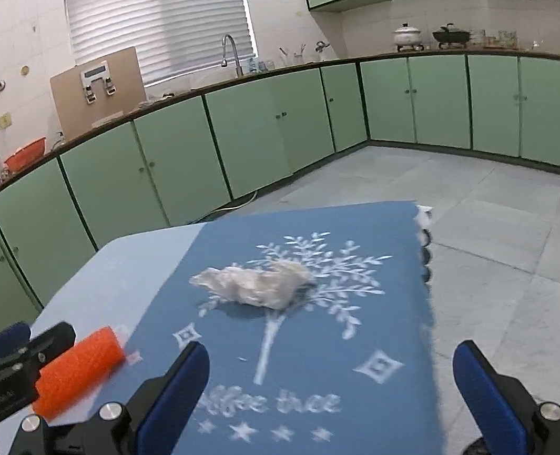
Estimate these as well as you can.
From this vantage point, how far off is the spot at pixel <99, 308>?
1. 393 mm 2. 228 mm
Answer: 1.
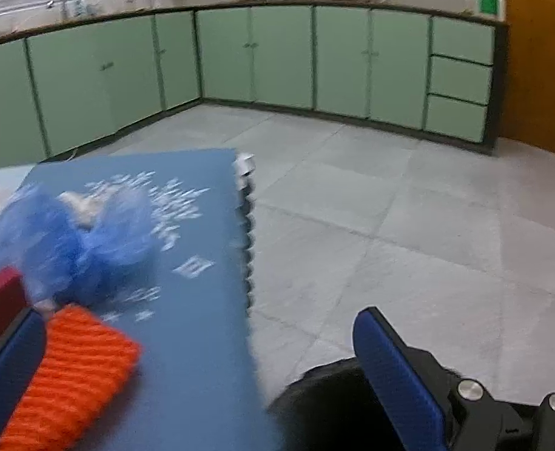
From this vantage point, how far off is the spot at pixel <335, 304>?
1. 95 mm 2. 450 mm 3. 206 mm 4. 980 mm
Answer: 4.
